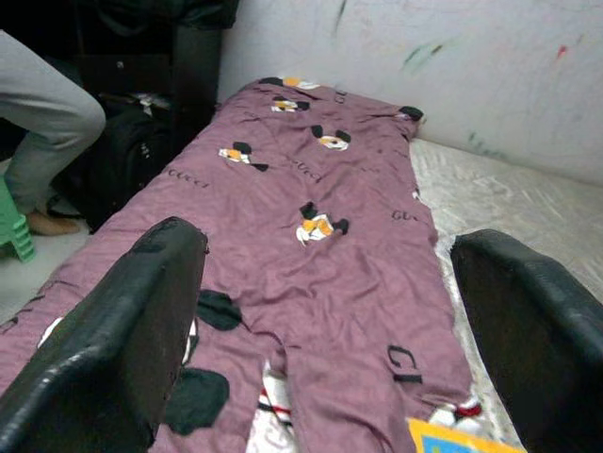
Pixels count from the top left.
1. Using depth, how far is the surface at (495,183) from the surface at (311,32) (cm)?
approx. 78.1 cm
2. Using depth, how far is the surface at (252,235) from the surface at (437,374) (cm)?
approx. 37.1 cm
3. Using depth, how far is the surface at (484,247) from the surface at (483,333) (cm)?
approx. 2.0 cm
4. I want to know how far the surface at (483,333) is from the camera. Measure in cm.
approx. 8.8 cm
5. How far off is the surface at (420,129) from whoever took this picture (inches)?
approx. 55.8 in
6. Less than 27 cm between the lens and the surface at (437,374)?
no
